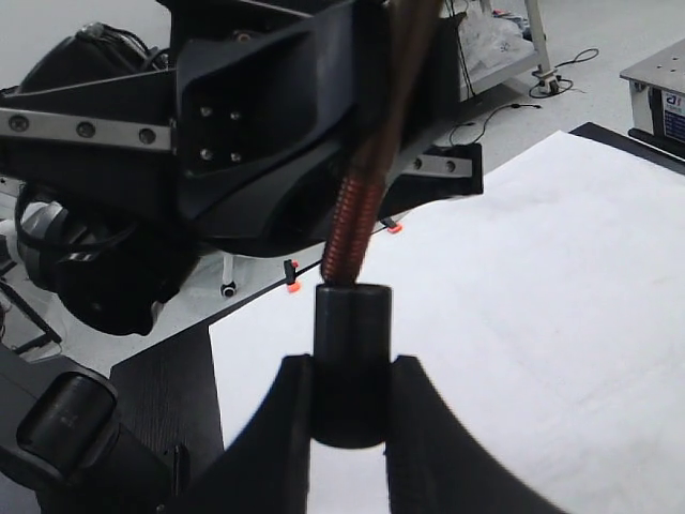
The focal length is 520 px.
* **the surface at <413, 252> camera distance:** 696 millimetres
* **the sleeve at <352, 322> depth from viewpoint:** 111 millimetres
* **closest between the surface at <660, 361> and the surface at <230, 403>:** the surface at <660, 361>
* **the sleeve at <352, 322> distance from the surface at <413, 252>:** 591 millimetres
* **range the surface at <77, 394> to the surface at <660, 361>:** 499 millimetres
* **distance from camera to the surface at <77, 394>:** 470 millimetres
